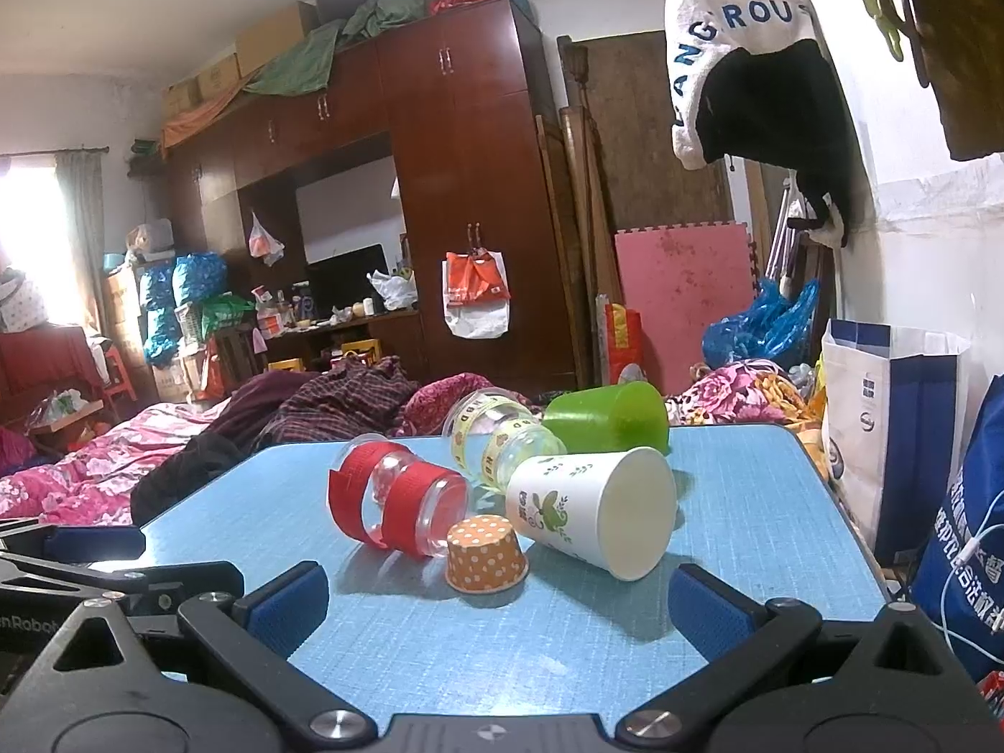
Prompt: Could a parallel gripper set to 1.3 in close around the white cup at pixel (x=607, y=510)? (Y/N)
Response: N

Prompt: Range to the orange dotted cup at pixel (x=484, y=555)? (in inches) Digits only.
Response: 11.0

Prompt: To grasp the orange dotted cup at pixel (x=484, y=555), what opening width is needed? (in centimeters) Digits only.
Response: 4.1

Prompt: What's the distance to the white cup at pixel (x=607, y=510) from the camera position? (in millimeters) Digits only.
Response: 250

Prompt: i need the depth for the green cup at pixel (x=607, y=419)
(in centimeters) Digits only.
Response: 35.9

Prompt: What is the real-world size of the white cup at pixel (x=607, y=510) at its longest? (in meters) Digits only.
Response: 0.092

